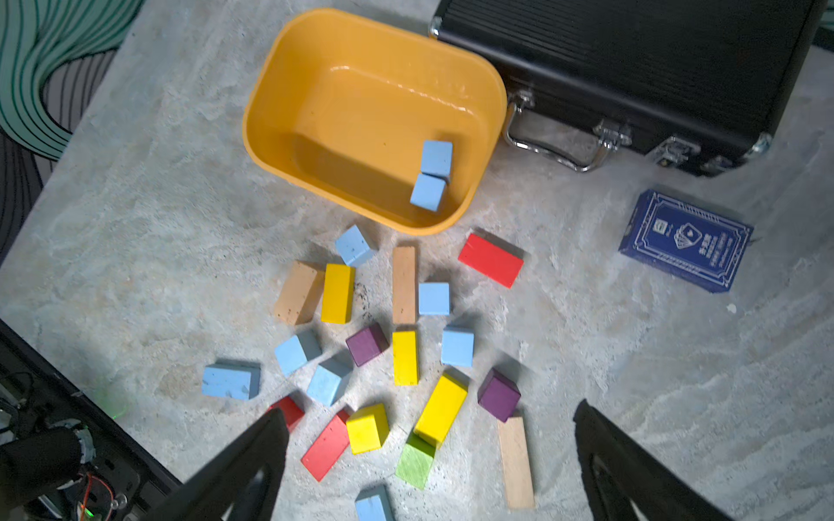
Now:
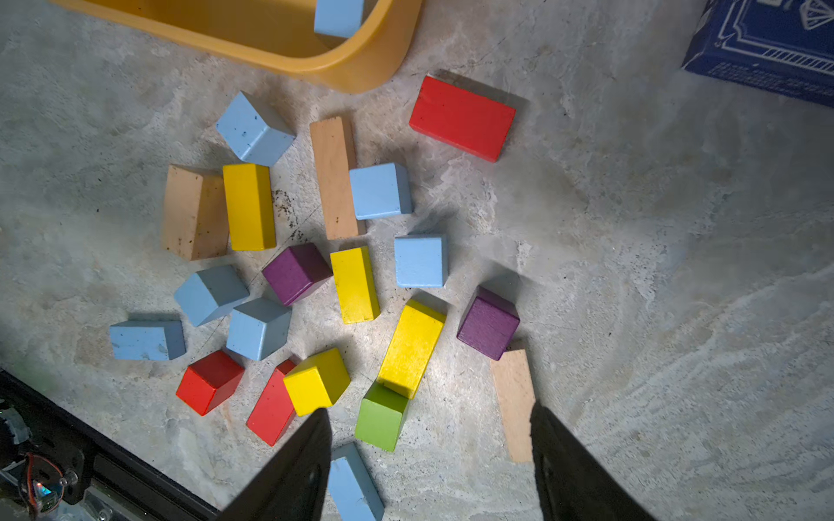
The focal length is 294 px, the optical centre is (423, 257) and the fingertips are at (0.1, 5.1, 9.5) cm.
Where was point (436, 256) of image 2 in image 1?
[469, 345]
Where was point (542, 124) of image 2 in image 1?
[538, 269]
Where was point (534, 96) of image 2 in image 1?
[534, 252]
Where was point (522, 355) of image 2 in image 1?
[520, 422]
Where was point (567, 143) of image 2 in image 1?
[553, 283]
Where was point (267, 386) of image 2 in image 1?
[326, 429]
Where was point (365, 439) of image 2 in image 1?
[404, 479]
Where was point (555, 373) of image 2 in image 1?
[542, 439]
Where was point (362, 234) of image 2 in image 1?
[416, 321]
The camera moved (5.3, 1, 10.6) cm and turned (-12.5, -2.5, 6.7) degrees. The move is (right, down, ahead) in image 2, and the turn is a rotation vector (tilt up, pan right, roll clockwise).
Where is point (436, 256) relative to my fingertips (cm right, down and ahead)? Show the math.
In image 1: (469, 345)
Lens distortion: small
Corrected for the turn = (469, 345) rotated by (12.5, 2.5, -6.7) degrees = (486, 273)
Shift in x = 486 - 436 = 50 px
Pixels from centre = 486 - 423 = 63 px
Depth = (focal length × move right - pixels from centre × move ahead) / shift = (294 × 5.3 - 63 × 10.6) / 50 = (1558.2 - 667.8) / 50 = 890.4 / 50 = 17.8 cm
Right of the camera = (x - centre x) × depth / focal length = (436 - 423) × 17.8 / 294 = 0.8 cm
Down from the camera = (y - centre y) × depth / focal length = (256 - 257) × 17.8 / 294 = -0.1 cm
Offset = (right, down, depth) - fingertips = (0.8, -0.1, 17.8) - (0.1, 5.1, 9.5) = (0.7, -5.2, 8.3) cm
Would closing now pinch that exact spot? no
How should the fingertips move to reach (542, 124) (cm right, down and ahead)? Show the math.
In image 1: (538, 269)
Lens distortion: small, but non-square pixels can throw off triangulation
Estimated depth ≈ 18.4 cm
Right of the camera ≈ 7.4 cm
Down from the camera ≈ -7.8 cm
Offset = (right, down, depth) - fingertips = (7.4, -7.8, 18.4) - (0.1, 5.1, 9.5) = (7.3, -12.9, 8.9) cm
Would closing now pinch that exact spot? no
